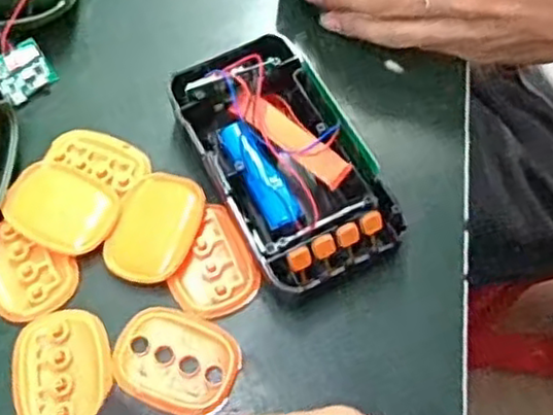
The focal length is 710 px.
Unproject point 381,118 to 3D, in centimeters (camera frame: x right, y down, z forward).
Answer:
(6.4, -5.4, 43.5)

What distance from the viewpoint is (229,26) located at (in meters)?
0.459

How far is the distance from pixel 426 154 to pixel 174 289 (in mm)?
167

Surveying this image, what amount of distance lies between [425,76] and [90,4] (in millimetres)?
222

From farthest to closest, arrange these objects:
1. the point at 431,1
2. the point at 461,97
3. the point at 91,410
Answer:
the point at 461,97, the point at 431,1, the point at 91,410

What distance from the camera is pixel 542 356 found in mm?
1029

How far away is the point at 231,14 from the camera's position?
1.517 feet

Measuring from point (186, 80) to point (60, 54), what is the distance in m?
0.102

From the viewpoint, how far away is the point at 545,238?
0.598 m

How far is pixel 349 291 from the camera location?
37.9 cm

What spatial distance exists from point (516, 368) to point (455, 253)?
2.397 ft

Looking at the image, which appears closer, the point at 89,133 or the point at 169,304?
the point at 169,304

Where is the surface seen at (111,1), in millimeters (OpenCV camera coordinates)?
(-108, -135, 467)

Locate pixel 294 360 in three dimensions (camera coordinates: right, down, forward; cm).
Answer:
(0.9, 7.8, 36.2)

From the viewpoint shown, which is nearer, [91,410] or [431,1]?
[91,410]

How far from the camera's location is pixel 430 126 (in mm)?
432

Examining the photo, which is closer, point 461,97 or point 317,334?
point 317,334

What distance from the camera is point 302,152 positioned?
0.379 metres

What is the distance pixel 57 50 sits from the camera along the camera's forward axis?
44.9 cm

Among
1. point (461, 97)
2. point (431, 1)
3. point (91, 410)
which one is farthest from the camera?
point (461, 97)

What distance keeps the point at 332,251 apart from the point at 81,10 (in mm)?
240

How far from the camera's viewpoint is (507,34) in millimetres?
395

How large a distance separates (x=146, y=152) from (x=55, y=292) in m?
0.098
